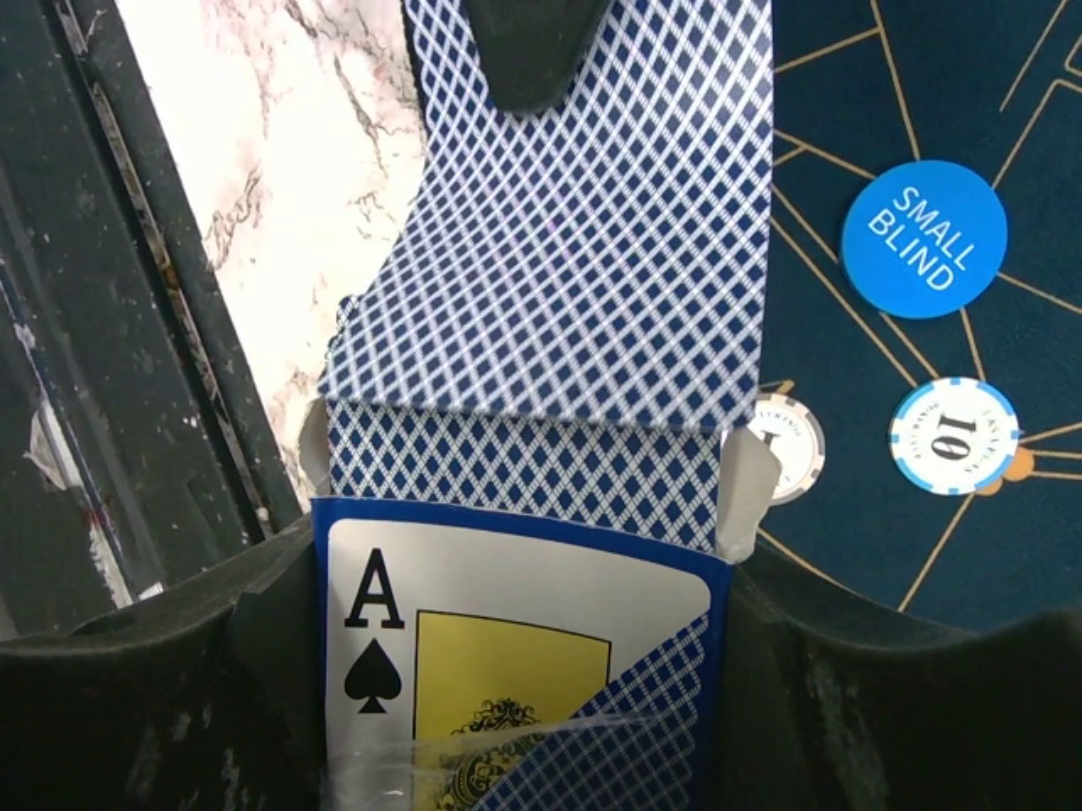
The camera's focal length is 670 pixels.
Tell me how wide the blue disc is. Answer: approximately 2.0 inches
Would a 1 inch slot accommodate the outer chip at (956, 423) widthwise? Write 1 for yes and 0 for no. Answer: 0
the depth at the outer chip at (956, 423)? Answer: approximately 8.7 inches
